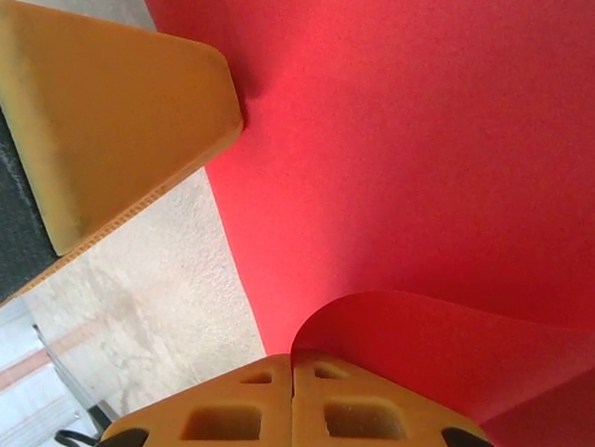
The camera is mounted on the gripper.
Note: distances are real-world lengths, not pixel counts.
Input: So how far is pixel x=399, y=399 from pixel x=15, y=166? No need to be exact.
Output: 6cm
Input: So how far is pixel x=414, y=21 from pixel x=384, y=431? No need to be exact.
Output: 6cm
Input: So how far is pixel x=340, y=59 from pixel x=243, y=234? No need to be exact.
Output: 5cm
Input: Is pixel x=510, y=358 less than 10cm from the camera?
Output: yes
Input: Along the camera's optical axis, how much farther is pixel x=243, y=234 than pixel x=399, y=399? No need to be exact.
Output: 4cm
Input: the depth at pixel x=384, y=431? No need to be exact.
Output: 7cm
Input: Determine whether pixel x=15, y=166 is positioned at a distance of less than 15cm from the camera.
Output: yes
